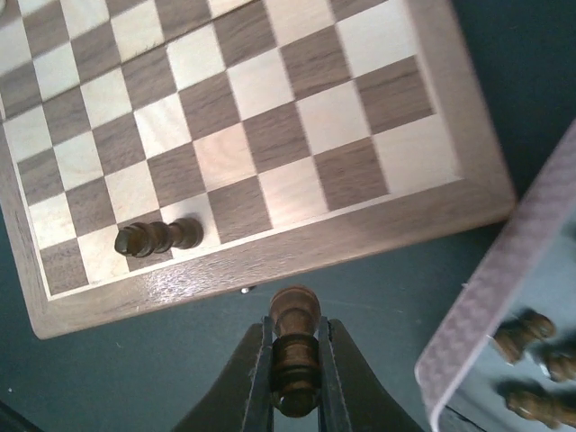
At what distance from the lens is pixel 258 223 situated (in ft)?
0.61

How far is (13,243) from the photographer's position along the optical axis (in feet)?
0.75

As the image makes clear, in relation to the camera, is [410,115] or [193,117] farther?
[193,117]

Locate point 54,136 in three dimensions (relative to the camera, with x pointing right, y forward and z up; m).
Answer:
(-0.144, 0.218, 0.051)

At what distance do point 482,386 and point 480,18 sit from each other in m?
0.19

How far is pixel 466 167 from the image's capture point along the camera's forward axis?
0.529ft

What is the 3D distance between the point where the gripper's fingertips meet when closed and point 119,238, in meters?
0.09

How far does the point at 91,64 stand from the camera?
211 mm

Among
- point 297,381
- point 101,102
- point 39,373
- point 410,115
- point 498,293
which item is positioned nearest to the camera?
point 297,381

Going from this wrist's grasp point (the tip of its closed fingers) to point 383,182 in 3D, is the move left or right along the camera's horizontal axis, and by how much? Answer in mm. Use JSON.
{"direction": "right", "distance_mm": 45}

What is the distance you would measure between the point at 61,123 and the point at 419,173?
212 mm

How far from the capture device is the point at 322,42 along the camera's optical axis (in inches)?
6.93

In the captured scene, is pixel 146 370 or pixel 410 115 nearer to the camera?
pixel 410 115

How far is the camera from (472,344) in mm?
143

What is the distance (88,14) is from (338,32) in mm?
153

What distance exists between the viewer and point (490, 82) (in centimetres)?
18.0

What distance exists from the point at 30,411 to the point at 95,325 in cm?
11.4

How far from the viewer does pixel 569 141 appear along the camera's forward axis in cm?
16.8

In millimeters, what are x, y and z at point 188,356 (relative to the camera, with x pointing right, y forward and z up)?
(-61, 225, -90)

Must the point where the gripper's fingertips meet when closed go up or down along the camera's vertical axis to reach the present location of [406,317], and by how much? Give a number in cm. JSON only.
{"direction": "down", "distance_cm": 2.2}

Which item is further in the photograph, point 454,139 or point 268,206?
point 268,206

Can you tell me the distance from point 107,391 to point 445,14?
302 millimetres

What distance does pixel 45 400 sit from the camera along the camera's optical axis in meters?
0.25

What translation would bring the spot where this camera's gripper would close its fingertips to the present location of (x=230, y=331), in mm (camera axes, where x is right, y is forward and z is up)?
(-36, 122, -37)

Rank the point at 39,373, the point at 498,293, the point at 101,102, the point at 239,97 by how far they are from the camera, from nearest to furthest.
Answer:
the point at 498,293
the point at 239,97
the point at 101,102
the point at 39,373

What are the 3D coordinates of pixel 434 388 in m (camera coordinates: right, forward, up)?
(0.066, 0.153, -0.075)

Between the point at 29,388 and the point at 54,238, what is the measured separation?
12.7 cm
